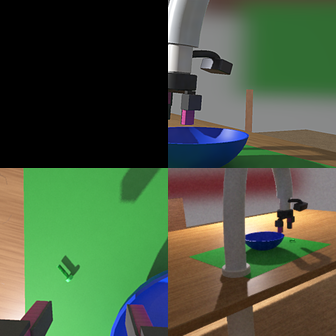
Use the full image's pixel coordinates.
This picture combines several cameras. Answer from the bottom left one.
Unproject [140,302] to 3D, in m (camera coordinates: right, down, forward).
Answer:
(0.069, 0.062, 0.153)

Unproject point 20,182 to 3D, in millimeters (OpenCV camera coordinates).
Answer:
(-69, -76, 149)

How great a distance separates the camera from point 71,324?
0.189 m

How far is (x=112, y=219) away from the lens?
14.1 cm

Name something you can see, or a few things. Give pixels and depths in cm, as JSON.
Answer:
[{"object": "bolt", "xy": [65, 273], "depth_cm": 16.2}]

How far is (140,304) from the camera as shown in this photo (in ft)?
0.508

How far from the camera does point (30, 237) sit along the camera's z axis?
0.164m

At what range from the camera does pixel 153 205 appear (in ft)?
0.425

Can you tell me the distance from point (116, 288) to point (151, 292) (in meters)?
0.042

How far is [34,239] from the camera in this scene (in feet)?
0.537

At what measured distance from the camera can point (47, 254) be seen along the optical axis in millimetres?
166

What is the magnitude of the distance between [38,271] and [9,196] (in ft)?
0.306

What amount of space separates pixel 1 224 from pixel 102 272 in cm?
13.5

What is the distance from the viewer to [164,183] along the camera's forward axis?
0.123 meters
